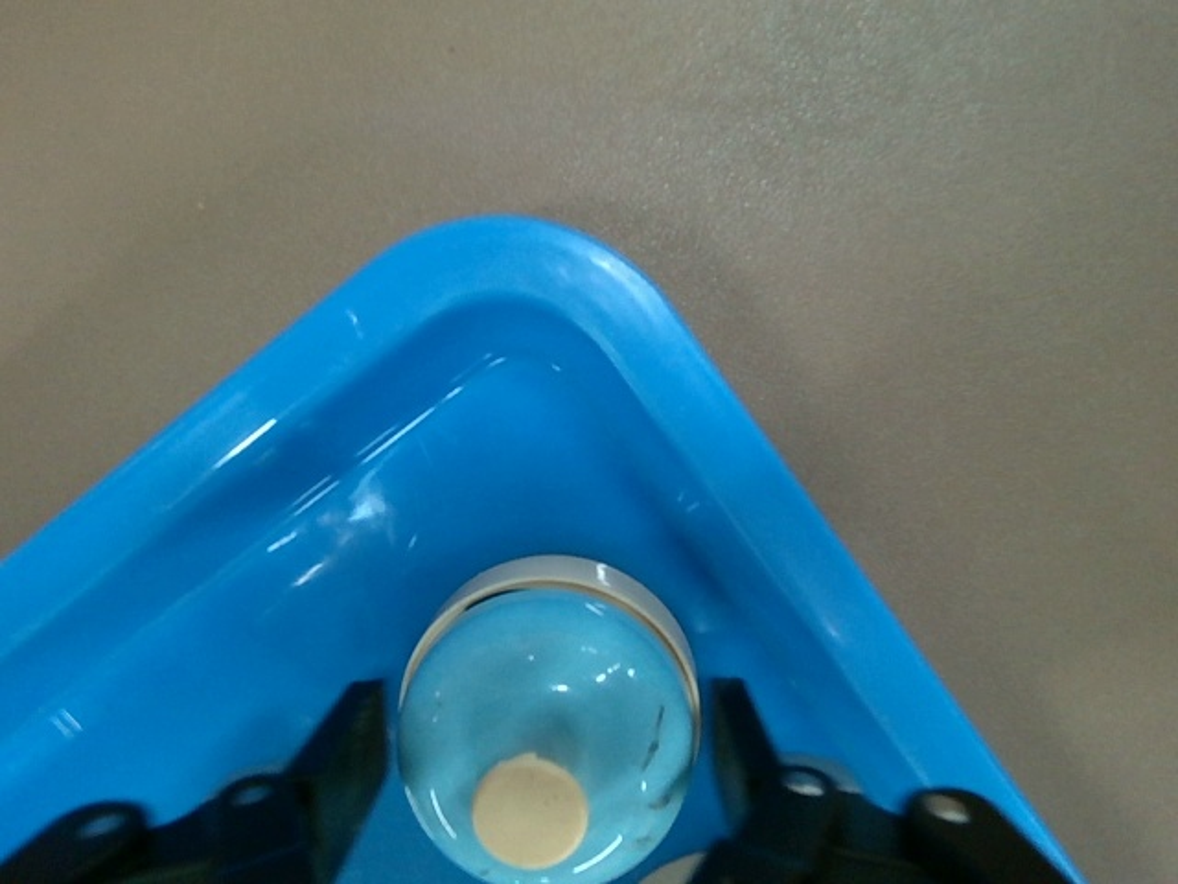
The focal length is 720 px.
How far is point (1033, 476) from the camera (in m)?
0.154
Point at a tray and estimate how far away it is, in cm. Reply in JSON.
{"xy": [277, 553], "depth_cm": 15.8}
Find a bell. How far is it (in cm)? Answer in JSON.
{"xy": [549, 709], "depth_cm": 12.3}
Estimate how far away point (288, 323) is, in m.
0.158
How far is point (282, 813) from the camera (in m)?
0.105
